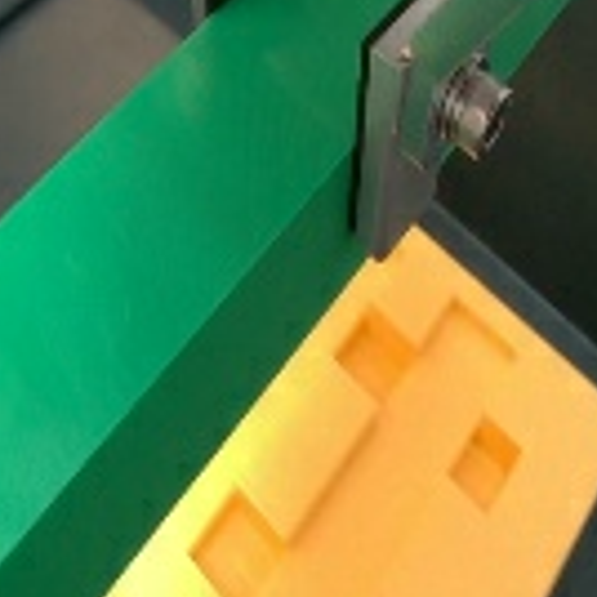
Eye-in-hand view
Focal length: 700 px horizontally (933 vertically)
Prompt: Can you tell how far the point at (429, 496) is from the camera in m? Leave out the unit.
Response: 0.338

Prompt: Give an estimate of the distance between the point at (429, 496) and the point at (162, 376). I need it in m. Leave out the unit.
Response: 0.256

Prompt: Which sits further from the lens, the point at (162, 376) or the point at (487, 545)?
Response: point at (487, 545)

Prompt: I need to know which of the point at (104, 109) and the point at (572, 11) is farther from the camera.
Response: point at (104, 109)

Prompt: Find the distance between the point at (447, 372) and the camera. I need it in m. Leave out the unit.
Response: 0.368

